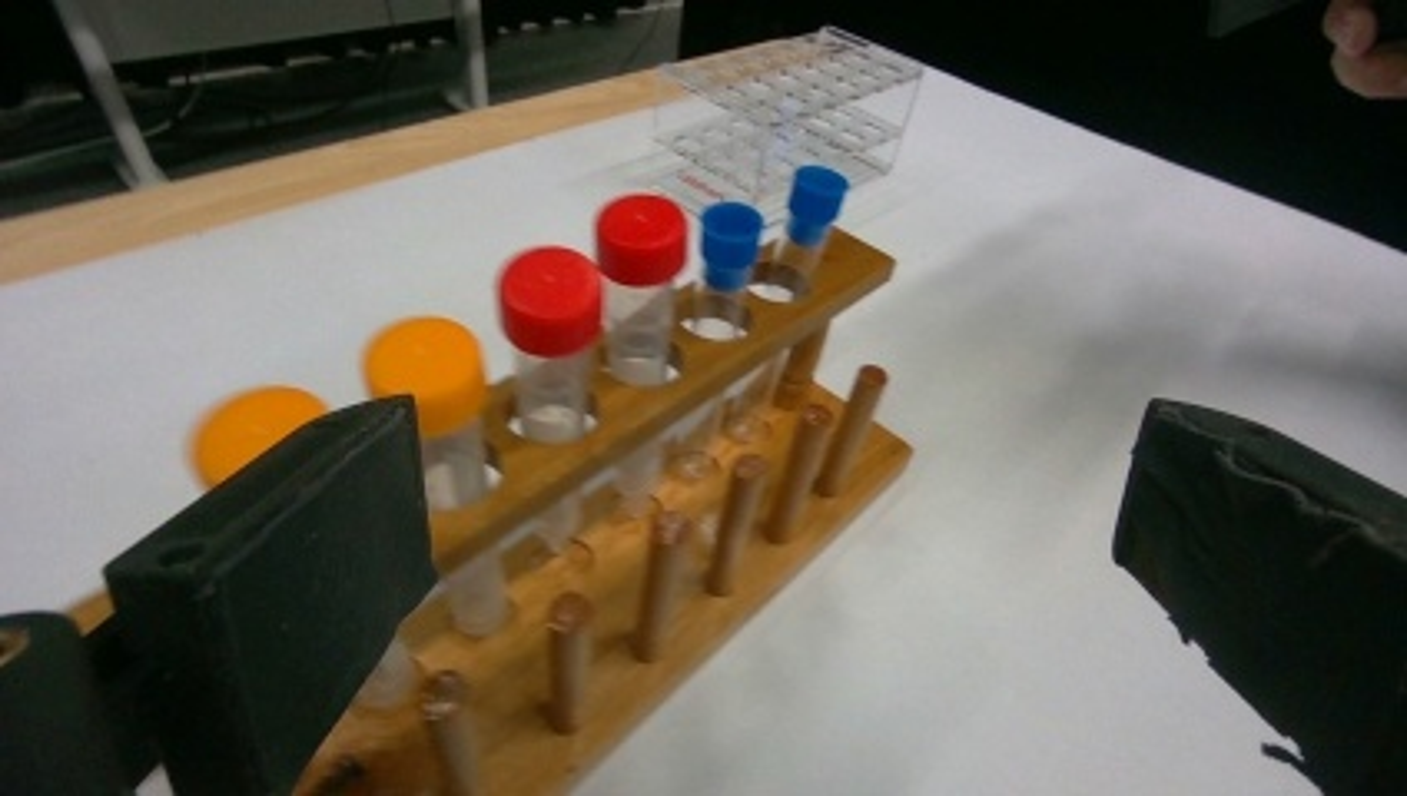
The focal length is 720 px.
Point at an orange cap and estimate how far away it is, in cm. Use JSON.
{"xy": [423, 363], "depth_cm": 12.9}
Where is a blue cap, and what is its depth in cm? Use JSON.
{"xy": [731, 240], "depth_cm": 18.0}
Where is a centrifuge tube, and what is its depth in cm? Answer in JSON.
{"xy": [549, 280], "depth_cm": 13.9}
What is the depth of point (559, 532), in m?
0.217
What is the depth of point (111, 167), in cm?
152.1
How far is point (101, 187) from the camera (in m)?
1.464
